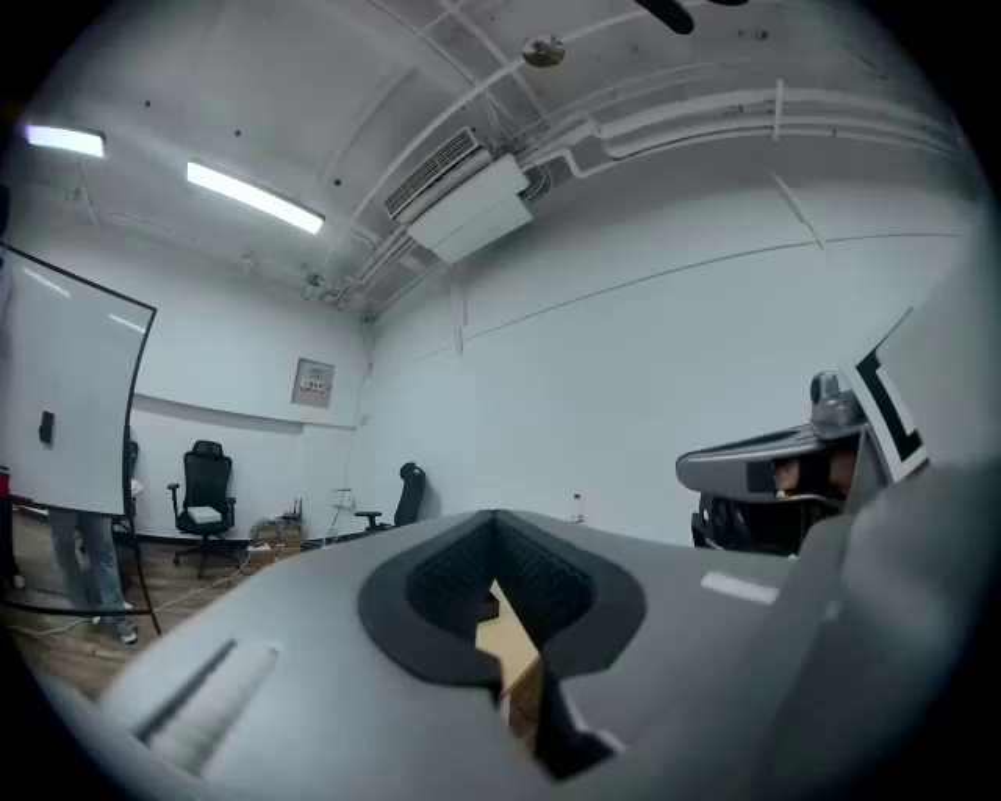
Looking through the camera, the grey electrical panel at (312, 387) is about 2580 mm away.
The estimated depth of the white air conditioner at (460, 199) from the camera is 1458 mm.
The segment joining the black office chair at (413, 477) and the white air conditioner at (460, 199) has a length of 2289 mm.
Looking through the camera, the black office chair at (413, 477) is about 1921 mm away.
